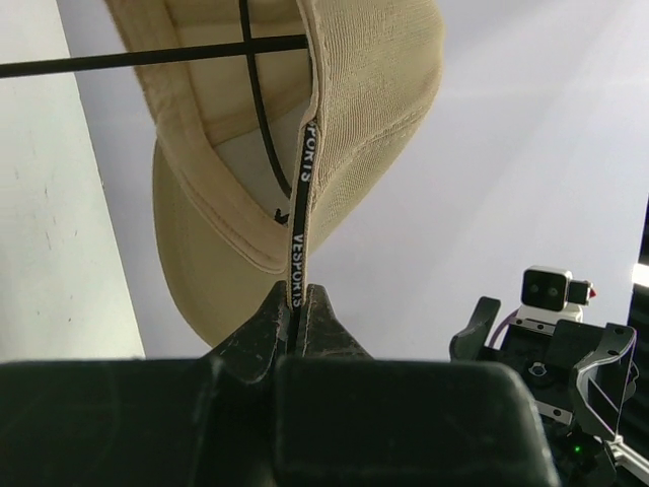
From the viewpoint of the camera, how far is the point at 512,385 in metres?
0.033

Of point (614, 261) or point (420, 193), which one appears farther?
point (614, 261)

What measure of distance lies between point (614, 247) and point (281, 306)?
0.898 m

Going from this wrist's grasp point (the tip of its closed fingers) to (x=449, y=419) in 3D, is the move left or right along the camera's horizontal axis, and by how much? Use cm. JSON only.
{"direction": "right", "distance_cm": 1.6}

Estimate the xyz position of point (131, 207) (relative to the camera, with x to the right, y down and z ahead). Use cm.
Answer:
(-25.5, -5.5, 54.6)

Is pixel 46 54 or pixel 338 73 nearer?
pixel 338 73

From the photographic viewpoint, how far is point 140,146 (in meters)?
0.535

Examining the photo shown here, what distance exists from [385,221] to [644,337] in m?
2.192

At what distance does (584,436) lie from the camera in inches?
16.17

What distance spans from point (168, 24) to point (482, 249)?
64.5cm

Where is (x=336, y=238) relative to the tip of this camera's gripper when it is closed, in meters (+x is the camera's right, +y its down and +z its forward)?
(0.036, -0.030, 0.488)

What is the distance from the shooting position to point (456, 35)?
1.978 ft

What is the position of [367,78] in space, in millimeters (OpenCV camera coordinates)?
(16, -53, 125)

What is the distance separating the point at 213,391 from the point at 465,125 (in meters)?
0.684

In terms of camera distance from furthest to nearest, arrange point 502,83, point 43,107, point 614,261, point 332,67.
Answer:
point 614,261 → point 502,83 → point 43,107 → point 332,67

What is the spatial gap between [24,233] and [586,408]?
1.401 feet

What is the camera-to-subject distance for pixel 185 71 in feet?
0.643

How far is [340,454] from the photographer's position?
30 mm

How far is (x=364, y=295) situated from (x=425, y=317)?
5.04 inches

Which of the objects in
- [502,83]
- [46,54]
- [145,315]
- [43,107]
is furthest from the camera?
[502,83]

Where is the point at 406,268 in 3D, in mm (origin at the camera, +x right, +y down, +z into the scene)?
(152, 36, 678)

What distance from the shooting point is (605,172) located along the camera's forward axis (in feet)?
2.403

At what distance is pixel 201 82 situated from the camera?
20.0 centimetres

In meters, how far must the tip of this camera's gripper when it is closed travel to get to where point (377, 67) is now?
0.081

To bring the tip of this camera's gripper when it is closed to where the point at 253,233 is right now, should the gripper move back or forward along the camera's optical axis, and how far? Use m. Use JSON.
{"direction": "forward", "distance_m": 0.049}

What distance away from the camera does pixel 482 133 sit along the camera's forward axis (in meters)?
0.651

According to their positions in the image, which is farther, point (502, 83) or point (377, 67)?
point (502, 83)
